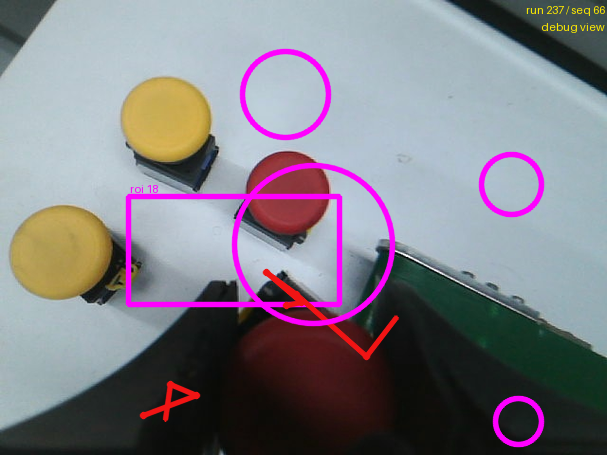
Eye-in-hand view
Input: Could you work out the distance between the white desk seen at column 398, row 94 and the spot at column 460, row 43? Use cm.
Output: The distance from the white desk seen at column 398, row 94 to the spot at column 460, row 43 is 6.2cm.
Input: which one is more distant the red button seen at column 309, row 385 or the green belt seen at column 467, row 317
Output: When the red button seen at column 309, row 385 and the green belt seen at column 467, row 317 are compared by camera distance, the farther is the green belt.
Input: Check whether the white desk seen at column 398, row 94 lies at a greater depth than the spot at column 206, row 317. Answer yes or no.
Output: Yes.
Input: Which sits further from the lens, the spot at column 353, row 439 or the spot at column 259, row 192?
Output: Looking at the spot at column 259, row 192 and the spot at column 353, row 439, the one further back is the spot at column 259, row 192.
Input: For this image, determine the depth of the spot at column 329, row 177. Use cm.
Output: The distance between the camera and the spot at column 329, row 177 comes out to 29.3cm.
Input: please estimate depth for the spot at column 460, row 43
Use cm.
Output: By my estimate, the spot at column 460, row 43 is 32.7cm from the camera.
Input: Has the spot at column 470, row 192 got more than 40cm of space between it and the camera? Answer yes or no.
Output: No.
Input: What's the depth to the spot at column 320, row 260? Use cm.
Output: The image puts the spot at column 320, row 260 at a depth of 28.2cm.
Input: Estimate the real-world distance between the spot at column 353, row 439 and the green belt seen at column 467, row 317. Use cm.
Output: Straight-line distance, the spot at column 353, row 439 to the green belt seen at column 467, row 317: 14.0cm.
